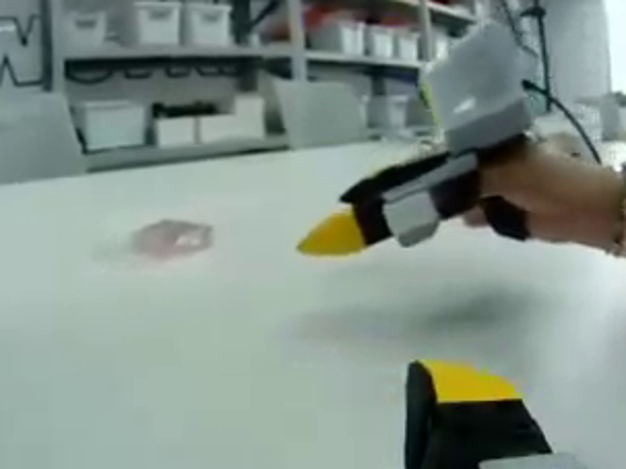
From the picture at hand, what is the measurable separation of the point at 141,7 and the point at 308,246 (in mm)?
2284

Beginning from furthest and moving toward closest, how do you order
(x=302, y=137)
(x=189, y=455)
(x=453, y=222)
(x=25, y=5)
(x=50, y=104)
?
1. (x=25, y=5)
2. (x=302, y=137)
3. (x=50, y=104)
4. (x=453, y=222)
5. (x=189, y=455)

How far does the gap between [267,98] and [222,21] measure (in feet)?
2.96

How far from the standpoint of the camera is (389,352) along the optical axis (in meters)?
0.26

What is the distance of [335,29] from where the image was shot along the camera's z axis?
3.17 metres

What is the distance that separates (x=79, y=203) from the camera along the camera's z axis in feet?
2.29

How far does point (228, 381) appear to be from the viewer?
23.1cm

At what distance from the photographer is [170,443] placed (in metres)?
0.18

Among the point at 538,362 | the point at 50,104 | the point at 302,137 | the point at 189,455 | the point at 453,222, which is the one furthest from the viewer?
the point at 302,137

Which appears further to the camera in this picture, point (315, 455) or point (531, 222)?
point (531, 222)

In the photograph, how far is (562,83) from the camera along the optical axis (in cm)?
487.0

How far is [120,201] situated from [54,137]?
2.519 feet

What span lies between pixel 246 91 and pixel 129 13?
4.563 ft

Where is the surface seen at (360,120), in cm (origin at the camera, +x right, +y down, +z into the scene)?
(21.7, -47.7, 184.1)

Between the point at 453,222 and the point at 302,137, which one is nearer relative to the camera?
the point at 453,222

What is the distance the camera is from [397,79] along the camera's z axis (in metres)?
4.15

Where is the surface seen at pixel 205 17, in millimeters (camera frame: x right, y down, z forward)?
(-580, -1260, 2266)

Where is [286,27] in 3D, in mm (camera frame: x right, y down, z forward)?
(-161, -1710, 3378)

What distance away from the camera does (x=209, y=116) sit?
2.69 m

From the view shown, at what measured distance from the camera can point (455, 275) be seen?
1.225 ft

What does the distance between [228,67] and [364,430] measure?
131.57 inches

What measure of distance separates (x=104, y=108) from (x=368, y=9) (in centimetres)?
269.8

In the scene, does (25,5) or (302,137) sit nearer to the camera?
(302,137)
